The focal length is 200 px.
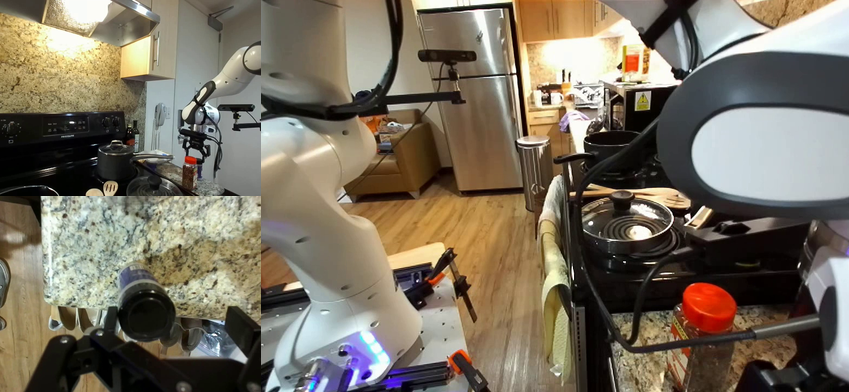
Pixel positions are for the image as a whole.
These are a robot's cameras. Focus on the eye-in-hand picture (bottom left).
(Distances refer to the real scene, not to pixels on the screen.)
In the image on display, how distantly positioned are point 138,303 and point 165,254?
0.12 m

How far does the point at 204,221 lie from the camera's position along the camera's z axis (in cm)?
23.3

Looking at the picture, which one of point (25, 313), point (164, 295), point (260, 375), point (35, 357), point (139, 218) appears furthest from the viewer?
point (35, 357)

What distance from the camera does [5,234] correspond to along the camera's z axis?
1.03 metres

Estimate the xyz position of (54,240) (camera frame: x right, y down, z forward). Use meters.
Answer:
(-0.088, -0.062, 0.235)

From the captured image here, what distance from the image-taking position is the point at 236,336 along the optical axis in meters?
0.14

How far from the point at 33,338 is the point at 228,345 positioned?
3.628 ft

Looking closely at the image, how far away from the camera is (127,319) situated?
0.504ft

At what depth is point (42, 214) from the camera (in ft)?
0.75

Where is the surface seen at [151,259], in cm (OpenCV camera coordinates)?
(2.6, -4.2, 24.7)

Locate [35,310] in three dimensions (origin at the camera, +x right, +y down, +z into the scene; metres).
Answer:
(-0.557, 0.095, 1.187)

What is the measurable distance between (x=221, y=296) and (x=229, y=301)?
0.59 inches

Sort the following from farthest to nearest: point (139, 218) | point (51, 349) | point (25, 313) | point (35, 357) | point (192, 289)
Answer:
1. point (35, 357)
2. point (25, 313)
3. point (192, 289)
4. point (139, 218)
5. point (51, 349)

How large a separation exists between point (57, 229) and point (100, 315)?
469 mm

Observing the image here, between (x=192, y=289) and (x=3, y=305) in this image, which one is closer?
(x=192, y=289)

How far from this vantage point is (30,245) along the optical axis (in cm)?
105.3

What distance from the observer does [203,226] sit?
0.23 meters

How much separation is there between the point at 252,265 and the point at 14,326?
1310 mm

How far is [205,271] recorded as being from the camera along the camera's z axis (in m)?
0.25

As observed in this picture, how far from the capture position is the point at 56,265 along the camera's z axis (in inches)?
9.62

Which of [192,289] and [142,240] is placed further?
[192,289]

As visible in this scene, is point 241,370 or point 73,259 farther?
point 73,259

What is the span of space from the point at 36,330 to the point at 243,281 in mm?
1236
